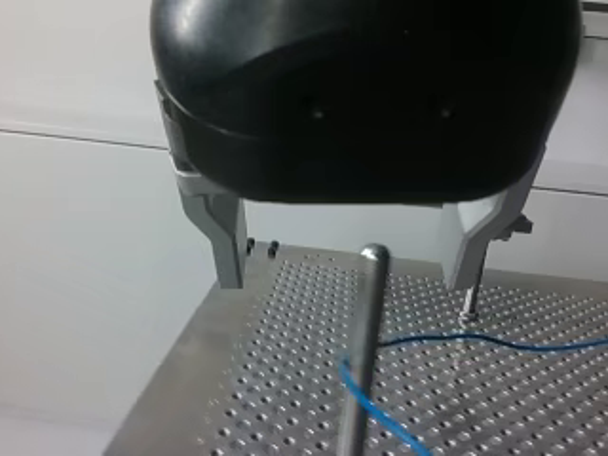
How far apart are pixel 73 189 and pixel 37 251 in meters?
0.172

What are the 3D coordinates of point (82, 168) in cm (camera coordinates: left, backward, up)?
(45.4, -119.2, 12.3)

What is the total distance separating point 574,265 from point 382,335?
0.805 m

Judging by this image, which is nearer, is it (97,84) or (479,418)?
(479,418)

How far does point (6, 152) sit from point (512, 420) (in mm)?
1142

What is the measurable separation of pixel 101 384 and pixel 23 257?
1.115 ft

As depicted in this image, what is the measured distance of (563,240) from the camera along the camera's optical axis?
3.752 feet

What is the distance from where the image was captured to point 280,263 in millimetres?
654

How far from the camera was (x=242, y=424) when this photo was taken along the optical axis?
14.24 inches

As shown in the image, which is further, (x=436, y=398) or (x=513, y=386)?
(x=513, y=386)

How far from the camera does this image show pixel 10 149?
3.925ft

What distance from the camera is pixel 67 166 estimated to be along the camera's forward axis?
3.919 ft

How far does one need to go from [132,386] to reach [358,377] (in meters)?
1.220

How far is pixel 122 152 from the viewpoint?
3.856ft

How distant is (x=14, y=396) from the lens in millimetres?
1367

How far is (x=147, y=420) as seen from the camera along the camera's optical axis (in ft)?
1.161

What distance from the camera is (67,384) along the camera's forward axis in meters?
1.344

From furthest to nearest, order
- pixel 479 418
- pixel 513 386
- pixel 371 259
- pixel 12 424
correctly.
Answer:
1. pixel 12 424
2. pixel 513 386
3. pixel 479 418
4. pixel 371 259

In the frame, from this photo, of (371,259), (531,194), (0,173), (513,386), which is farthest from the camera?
(0,173)

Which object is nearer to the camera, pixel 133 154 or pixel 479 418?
pixel 479 418

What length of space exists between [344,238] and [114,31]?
70.2 centimetres

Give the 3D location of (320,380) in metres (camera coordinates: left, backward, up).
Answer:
(-0.012, -0.418, -0.112)

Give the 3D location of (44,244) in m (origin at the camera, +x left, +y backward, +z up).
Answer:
(0.559, -1.247, -0.035)
